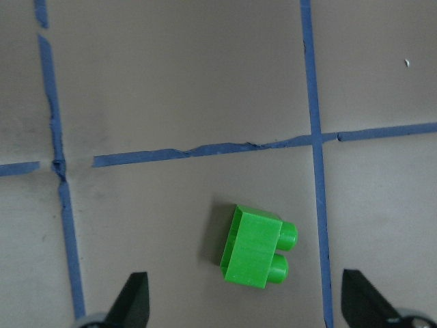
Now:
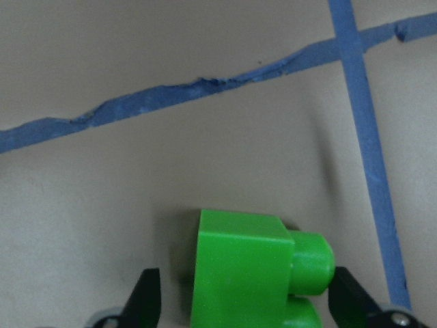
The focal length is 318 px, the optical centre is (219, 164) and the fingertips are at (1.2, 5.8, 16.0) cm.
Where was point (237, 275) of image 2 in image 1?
[255, 234]
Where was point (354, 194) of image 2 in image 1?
[309, 207]
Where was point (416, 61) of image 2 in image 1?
[345, 150]
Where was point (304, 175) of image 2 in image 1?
[288, 195]
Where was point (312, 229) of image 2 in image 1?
[288, 220]
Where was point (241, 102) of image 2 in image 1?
[264, 156]
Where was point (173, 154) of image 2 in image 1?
[228, 175]
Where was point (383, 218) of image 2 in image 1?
[322, 221]
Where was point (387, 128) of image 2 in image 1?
[328, 179]
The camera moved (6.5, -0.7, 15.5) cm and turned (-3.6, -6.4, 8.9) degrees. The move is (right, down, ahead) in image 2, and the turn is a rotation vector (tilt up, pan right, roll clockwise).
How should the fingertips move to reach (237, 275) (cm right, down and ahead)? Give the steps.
In image 1: (255, 234)
Lens distortion: small
With the camera's turn undone = (255, 234) rotated by (3.6, 6.4, -8.9) degrees = (300, 205)
Disparity in y = 205 - 275 = -70 px
Pixels from centre = 205 - 164 = 41 px
Depth = (focal length * move down - pixels from centre * move ahead) / disparity = (318 * (-0.7) - 41 * 15.5) / (-70) = (-222.6 - 635.5) / (-70) = -858.1 / (-70) = 12.3 cm
Right of the camera = (x - centre x) * depth / focal length = (237 - 219) * 12.3 / 318 = 0.7 cm
Down from the camera = (y - centre y) * depth / focal length = (275 - 164) * 12.3 / 318 = 4.3 cm
From the fingertips = (right, down, depth) - fingertips = (0.7, 4.3, 12.3) - (1.2, 5.8, 16.0) = (-0.5, -1.5, -3.7) cm
Between the fingers? no
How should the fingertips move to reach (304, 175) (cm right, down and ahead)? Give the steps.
In image 1: (288, 195)
Lens distortion: small
With the camera's turn undone = (288, 195) rotated by (3.6, 6.4, -8.9) degrees = (328, 161)
Disparity in x = 328 - 304 = 24 px
Pixels from centre = 328 - 219 = 109 px
Depth = (focal length * move right - pixels from centre * move ahead) / disparity = (318 * 6.5 - 109 * 15.5) / 24 = (2067 - 1689.5) / 24 = 377.5 / 24 = 15.7 cm
Right of the camera = (x - centre x) * depth / focal length = (304 - 219) * 15.7 / 318 = 4.2 cm
Down from the camera = (y - centre y) * depth / focal length = (175 - 164) * 15.7 / 318 = 0.5 cm
From the fingertips = (right, down, depth) - fingertips = (4.2, 0.5, 15.7) - (1.2, 5.8, 16.0) = (3.0, -5.3, -0.3) cm
Between the fingers? no
